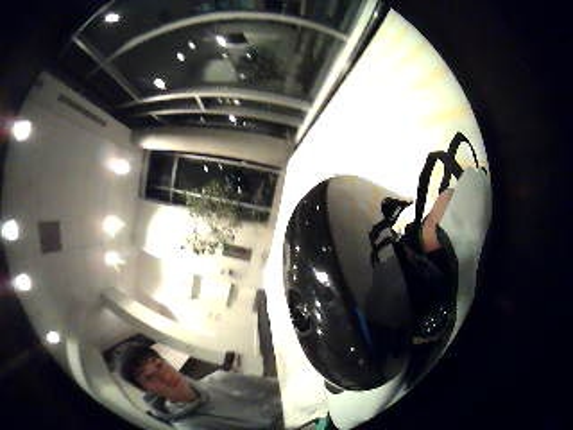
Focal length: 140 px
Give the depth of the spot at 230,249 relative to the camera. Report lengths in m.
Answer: 3.05 m
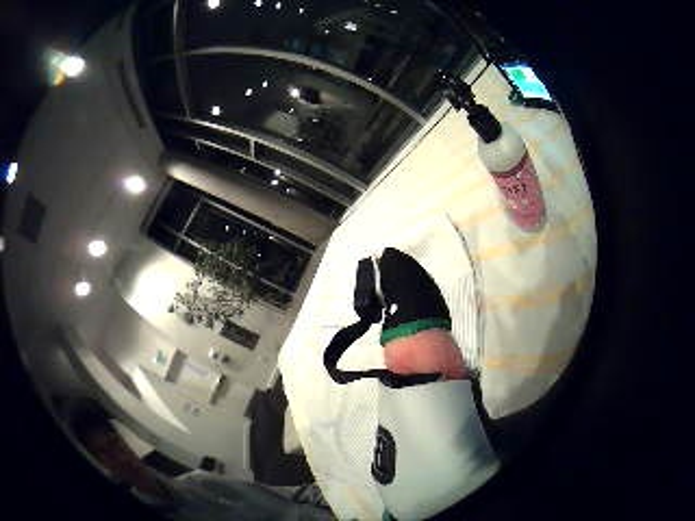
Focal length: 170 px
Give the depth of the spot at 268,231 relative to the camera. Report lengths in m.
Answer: 3.50 m
